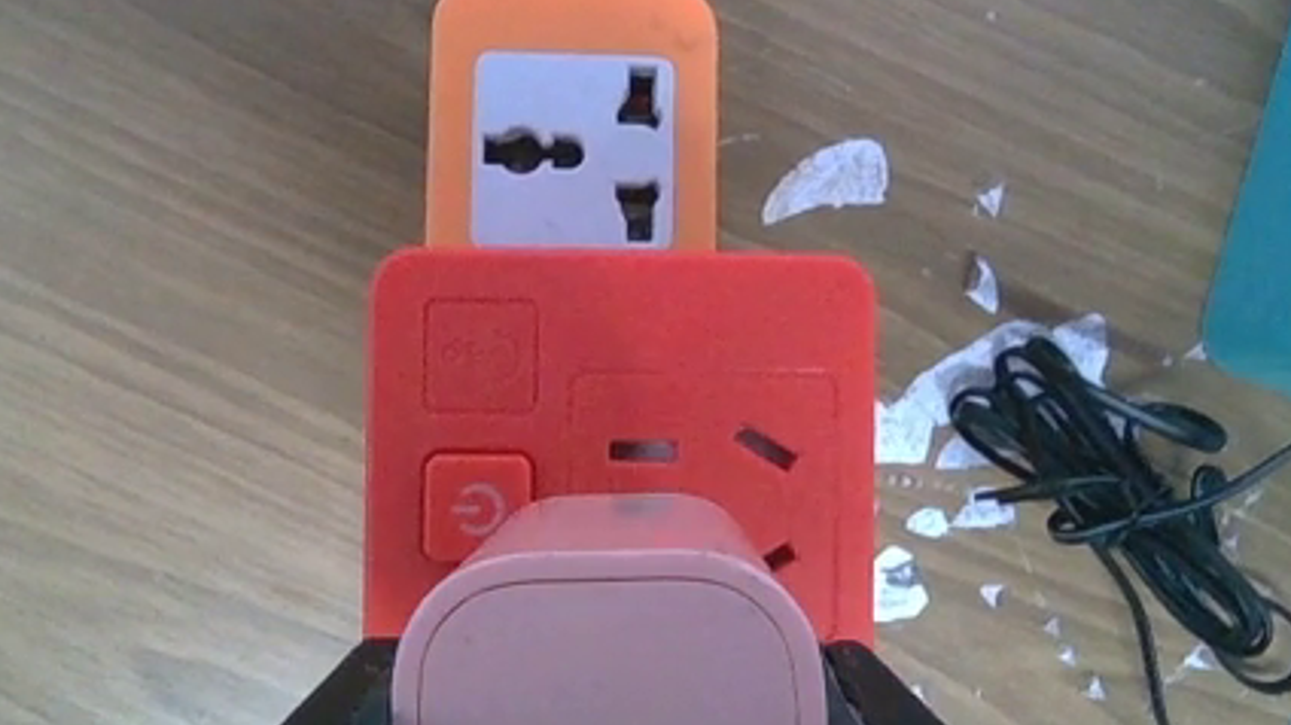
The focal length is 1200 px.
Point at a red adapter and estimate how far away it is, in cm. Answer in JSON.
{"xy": [534, 373], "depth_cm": 13.6}
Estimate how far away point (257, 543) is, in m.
0.22
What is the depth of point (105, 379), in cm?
22.3
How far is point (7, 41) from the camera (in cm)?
22.6
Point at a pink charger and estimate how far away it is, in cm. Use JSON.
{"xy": [610, 714], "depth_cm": 8.2}
